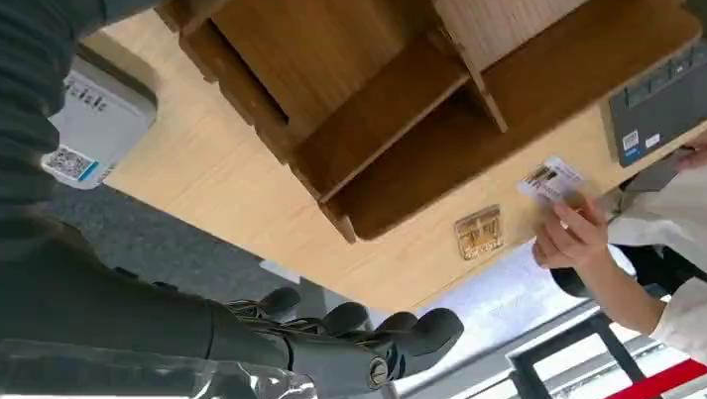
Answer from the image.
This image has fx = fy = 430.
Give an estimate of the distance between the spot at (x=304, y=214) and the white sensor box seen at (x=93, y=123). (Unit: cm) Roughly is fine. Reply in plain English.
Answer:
The distance is about 20 cm.
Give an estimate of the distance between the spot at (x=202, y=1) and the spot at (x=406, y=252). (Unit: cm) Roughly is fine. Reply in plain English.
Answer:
The distance is about 39 cm.
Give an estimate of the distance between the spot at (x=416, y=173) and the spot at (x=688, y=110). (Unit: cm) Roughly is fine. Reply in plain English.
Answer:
The distance is about 42 cm.
